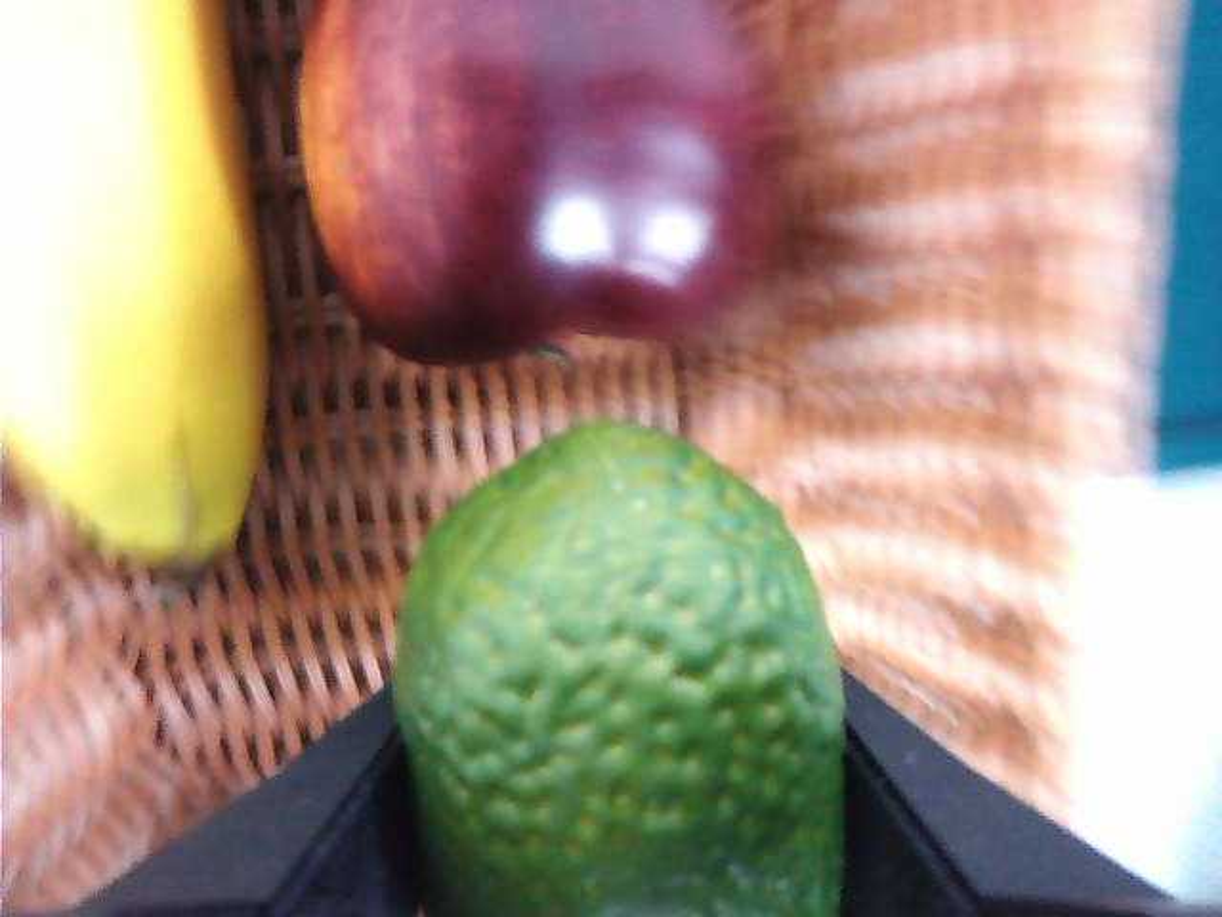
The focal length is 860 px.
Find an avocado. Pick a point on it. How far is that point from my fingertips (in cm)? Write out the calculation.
Where the fingertips would meet: at (632, 667), depth ≈ 12.3 cm
Avocado: at (611, 612), depth ≈ 7.6 cm
Ahead = object depth - fingertip depth = 7.6 - 12.3 = -4.7 cm
Right of the fingertips ≈ -0.2 cm
Down from the fingertips ≈ -1.6 cm
Total distance = √(ahead² + right² + down²) = √((-4.7)² + (-0.2)² + (-1.6)²) = 5.0 cm
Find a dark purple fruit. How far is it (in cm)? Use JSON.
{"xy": [556, 174], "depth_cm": 10.1}
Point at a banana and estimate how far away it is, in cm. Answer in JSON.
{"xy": [125, 287], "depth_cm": 11.3}
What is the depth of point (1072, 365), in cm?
12.5
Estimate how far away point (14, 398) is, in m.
0.116
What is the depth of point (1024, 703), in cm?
14.3
